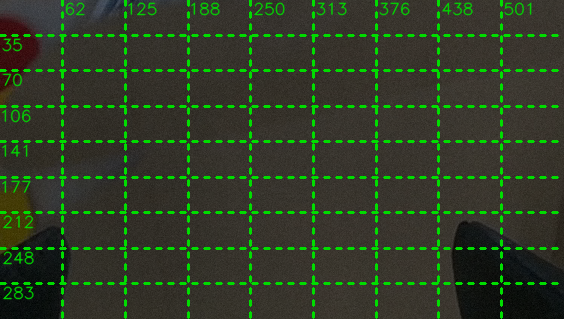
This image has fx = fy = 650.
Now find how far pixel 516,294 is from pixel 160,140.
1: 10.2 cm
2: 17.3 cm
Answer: 2
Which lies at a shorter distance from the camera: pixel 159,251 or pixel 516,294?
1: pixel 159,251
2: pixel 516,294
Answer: 2
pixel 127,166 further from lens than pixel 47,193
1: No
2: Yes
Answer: 1
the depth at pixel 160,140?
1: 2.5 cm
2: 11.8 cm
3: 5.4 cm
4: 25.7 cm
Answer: 4
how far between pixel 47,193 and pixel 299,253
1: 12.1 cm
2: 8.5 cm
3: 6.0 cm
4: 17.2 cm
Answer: 4
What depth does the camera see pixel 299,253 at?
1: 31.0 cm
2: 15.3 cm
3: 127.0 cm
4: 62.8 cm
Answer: 1
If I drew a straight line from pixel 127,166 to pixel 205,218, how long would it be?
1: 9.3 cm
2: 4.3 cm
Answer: 2
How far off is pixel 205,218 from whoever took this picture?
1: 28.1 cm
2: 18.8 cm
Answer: 1
